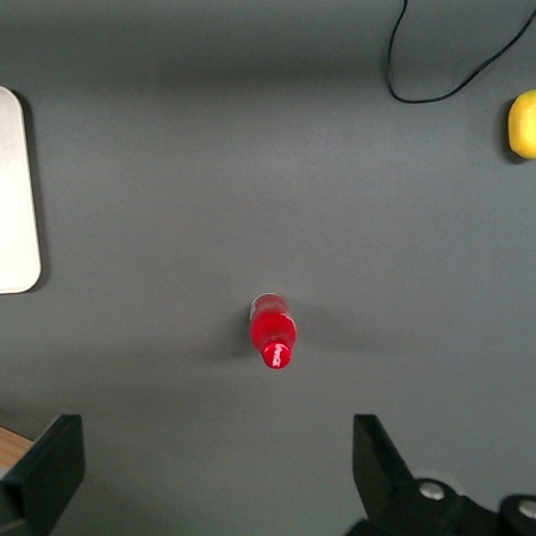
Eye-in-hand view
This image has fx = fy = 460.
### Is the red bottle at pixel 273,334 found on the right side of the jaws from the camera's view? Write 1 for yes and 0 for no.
1

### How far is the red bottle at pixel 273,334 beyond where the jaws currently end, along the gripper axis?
300 mm

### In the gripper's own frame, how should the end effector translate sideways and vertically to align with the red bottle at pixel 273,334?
right: 39 mm and down: 54 mm

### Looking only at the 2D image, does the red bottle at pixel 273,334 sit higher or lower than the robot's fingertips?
higher

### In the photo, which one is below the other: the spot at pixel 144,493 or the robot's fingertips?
the spot at pixel 144,493

